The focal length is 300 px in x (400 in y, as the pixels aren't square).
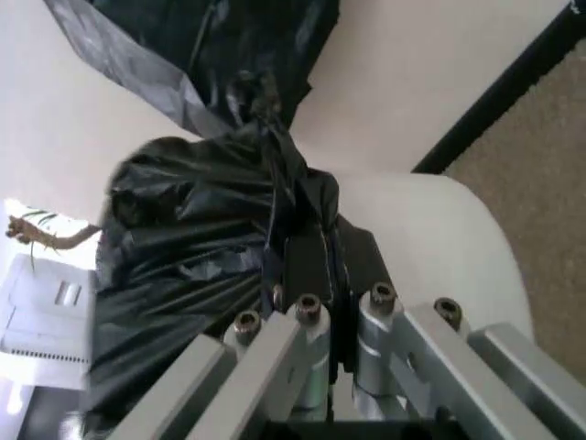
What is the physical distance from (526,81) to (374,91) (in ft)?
0.789

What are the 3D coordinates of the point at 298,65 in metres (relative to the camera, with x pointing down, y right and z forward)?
(-0.153, 0.011, 0.389)

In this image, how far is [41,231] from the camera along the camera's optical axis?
46.81 inches

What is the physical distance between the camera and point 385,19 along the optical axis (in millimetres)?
421

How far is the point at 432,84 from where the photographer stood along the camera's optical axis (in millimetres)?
492

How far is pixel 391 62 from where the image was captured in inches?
18.37

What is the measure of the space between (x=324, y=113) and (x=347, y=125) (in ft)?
0.162

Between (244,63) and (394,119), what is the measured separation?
0.297m

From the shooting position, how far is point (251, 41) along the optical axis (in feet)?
1.227

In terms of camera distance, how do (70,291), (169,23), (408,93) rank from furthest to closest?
(70,291) → (408,93) → (169,23)

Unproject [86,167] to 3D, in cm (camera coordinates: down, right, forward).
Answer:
(-8.7, -43.7, 63.3)

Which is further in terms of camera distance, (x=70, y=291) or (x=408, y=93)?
(x=70, y=291)

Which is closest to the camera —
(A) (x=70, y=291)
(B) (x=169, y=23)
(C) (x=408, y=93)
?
(B) (x=169, y=23)

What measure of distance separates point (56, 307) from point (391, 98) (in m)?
1.422

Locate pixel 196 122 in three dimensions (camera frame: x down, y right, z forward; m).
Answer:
(-0.112, -0.142, 0.450)

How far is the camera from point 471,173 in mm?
554

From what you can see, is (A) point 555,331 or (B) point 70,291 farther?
(B) point 70,291

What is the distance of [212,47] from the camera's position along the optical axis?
373 mm

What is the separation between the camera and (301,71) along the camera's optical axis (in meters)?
0.392

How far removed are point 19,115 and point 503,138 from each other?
2.840 feet

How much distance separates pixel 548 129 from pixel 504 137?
0.067 metres

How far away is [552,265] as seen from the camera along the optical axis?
1.331ft

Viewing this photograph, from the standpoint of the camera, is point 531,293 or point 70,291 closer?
point 531,293
